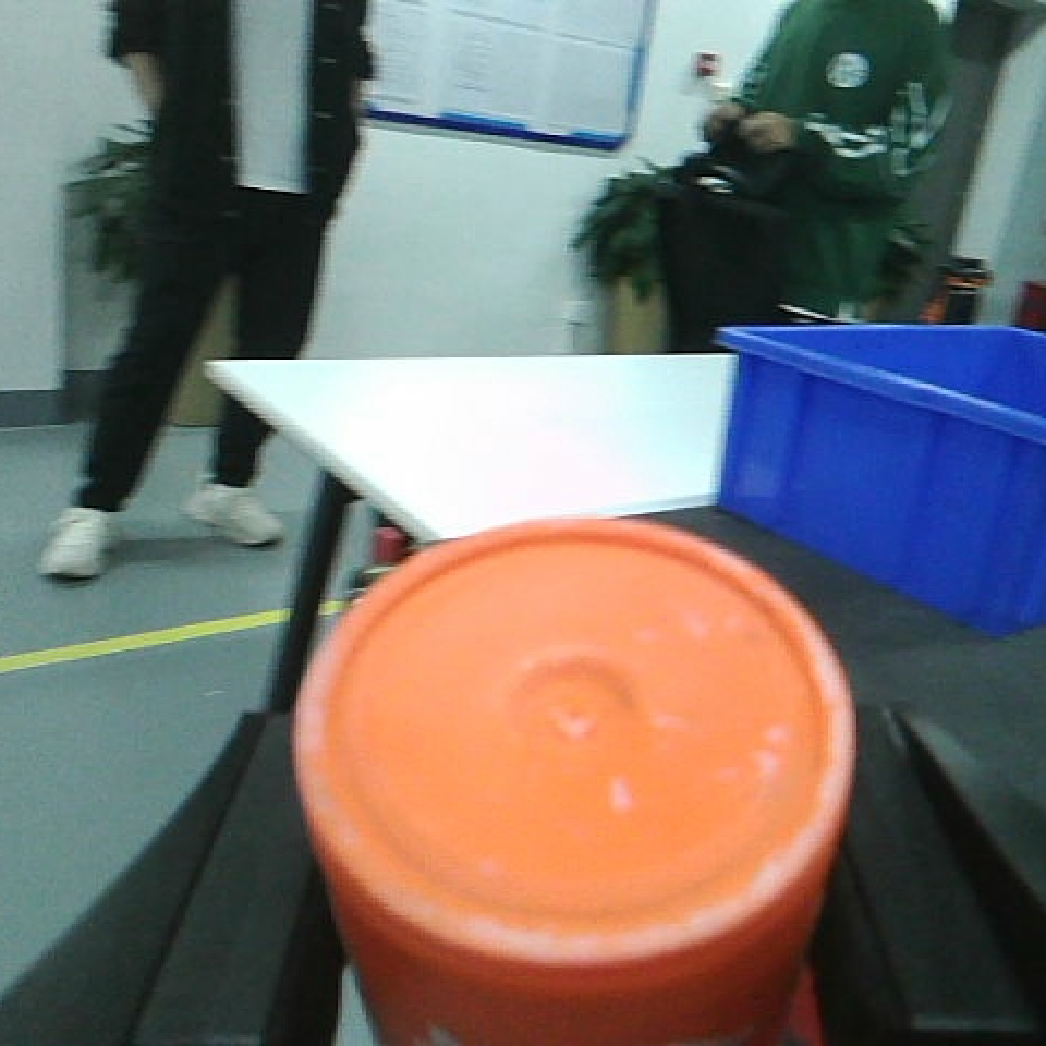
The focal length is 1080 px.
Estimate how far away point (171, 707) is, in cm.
209.8
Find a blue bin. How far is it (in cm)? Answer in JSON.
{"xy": [999, 456], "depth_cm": 82.7}
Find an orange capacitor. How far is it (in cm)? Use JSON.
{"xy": [576, 755], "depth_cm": 8.6}
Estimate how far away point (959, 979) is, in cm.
7.7
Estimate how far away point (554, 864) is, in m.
0.08
